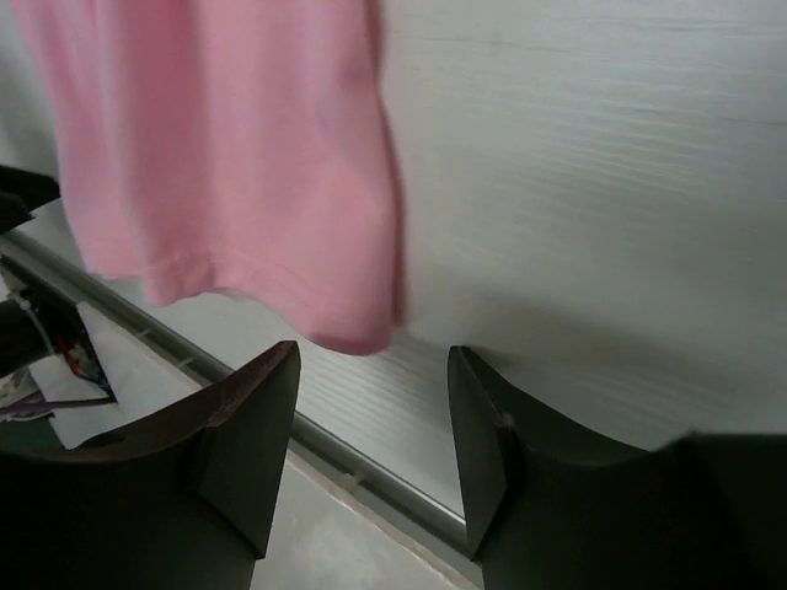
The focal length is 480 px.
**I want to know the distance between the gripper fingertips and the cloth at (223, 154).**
9.5 centimeters

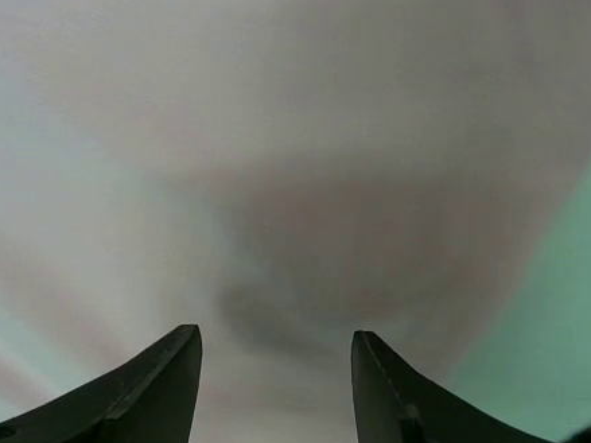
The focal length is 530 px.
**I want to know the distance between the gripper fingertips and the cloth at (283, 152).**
5.3 centimeters

